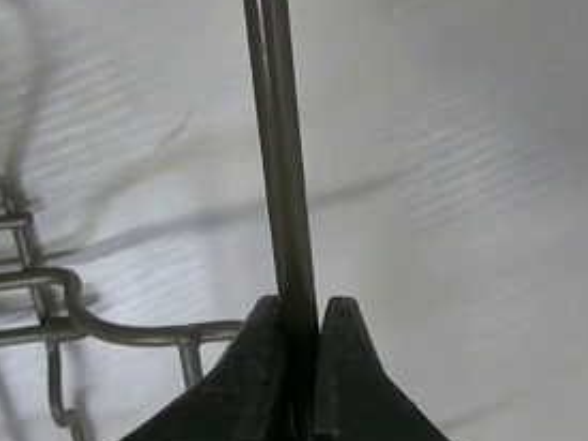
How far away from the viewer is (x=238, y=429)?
0.09 metres

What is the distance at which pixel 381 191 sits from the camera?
20.0cm

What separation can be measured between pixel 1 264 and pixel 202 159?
5.4cm

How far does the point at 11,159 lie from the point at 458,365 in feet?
0.41

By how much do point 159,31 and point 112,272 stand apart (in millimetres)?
61

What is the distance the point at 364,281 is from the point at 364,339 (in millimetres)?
94

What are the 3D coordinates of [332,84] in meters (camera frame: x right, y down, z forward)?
(0.009, -0.030, 0.187)

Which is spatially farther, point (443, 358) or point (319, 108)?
point (443, 358)

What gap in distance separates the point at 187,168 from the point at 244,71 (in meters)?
0.03

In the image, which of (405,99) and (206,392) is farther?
(405,99)

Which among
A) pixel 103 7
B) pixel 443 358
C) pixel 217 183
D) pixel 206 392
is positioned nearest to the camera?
pixel 206 392

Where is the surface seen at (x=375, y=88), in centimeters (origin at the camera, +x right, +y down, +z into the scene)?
(1.8, -3.0, 18.8)

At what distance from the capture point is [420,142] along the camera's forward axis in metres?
0.20

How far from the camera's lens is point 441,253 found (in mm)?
210

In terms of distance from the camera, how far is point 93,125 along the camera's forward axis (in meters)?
0.19

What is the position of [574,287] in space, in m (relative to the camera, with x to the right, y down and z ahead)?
(0.074, 0.018, 0.219)

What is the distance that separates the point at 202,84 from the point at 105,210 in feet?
0.12

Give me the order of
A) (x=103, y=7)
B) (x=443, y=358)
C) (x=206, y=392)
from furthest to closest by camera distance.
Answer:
(x=443, y=358) → (x=103, y=7) → (x=206, y=392)

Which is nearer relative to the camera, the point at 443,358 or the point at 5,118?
the point at 5,118

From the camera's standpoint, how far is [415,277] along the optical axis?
0.699 ft

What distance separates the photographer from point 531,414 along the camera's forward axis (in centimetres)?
24.0

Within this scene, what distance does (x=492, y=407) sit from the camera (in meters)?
0.24

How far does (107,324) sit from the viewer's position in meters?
0.21
